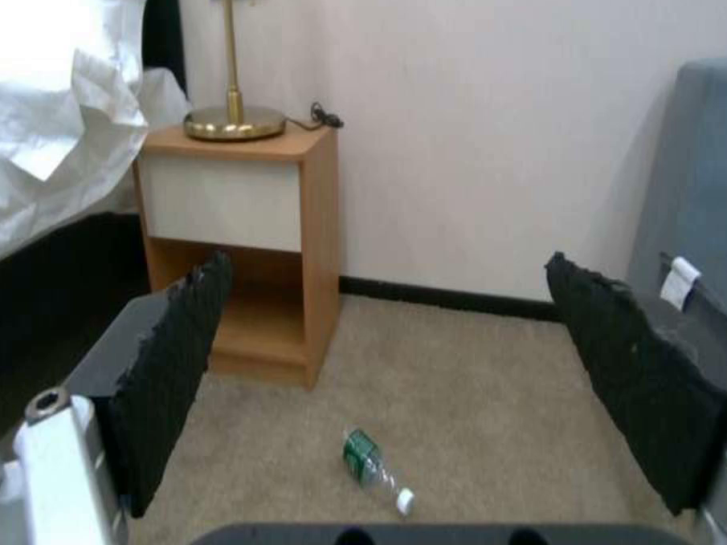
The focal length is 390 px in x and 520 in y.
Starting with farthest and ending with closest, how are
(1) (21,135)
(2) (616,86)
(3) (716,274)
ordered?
(2) (616,86) > (3) (716,274) > (1) (21,135)

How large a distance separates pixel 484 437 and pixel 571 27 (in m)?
0.750

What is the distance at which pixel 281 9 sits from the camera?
1.038m

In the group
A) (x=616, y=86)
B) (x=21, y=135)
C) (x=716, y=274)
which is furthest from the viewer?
(x=616, y=86)

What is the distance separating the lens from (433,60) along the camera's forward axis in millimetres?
1012

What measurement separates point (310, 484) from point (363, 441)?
0.389ft

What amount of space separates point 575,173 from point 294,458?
879 mm

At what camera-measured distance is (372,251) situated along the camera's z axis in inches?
47.44

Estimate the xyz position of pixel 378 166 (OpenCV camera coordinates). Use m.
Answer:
(0.045, -0.229, 1.122)

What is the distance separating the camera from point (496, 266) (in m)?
1.152

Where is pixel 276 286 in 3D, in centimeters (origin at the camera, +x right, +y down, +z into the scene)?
(-25.8, 2.9, 116.9)

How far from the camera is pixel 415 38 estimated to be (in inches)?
39.58

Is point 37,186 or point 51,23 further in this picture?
point 51,23

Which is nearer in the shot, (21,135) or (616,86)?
(21,135)

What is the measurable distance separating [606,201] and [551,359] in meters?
0.346

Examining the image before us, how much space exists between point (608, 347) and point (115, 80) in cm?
85.4

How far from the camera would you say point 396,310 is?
3.961 feet

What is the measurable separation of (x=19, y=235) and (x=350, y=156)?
0.754 metres

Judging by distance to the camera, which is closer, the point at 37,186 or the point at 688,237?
the point at 37,186

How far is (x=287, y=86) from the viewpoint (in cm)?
109.4

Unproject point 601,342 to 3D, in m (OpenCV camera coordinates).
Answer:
(0.060, 0.013, 0.099)

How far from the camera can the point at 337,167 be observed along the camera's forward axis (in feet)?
3.479

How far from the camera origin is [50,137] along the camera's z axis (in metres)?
0.616
